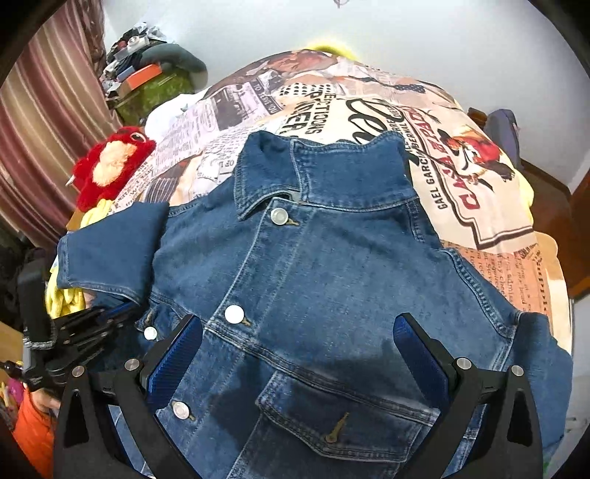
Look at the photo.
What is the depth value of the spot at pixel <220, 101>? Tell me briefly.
455 mm, roughly.

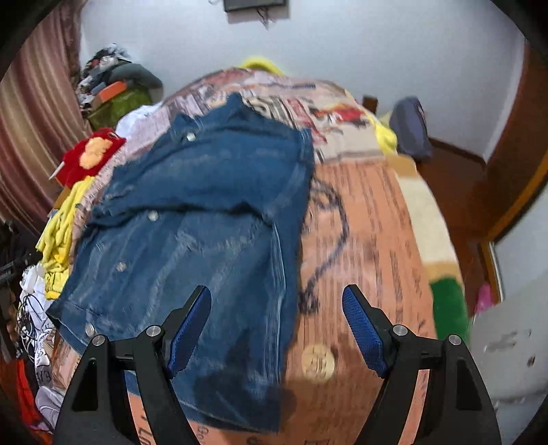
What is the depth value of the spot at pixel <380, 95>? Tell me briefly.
1165 mm, roughly.

